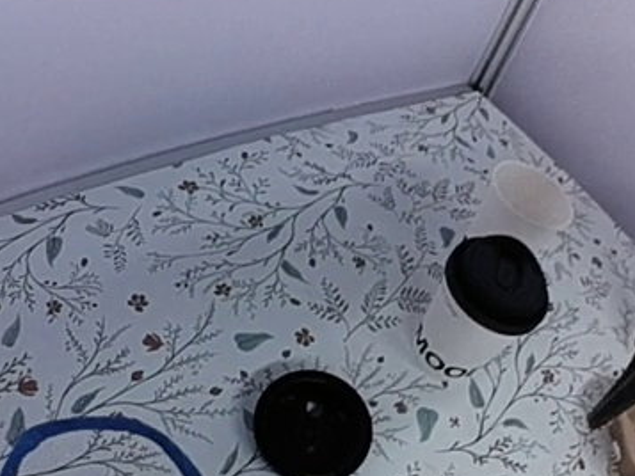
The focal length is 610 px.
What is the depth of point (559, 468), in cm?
49.6
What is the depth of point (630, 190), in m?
0.780
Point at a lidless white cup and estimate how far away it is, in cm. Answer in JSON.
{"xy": [527, 206], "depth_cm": 56.6}
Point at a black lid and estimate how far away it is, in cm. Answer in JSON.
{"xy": [310, 420], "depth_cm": 45.5}
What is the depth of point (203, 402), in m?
0.449
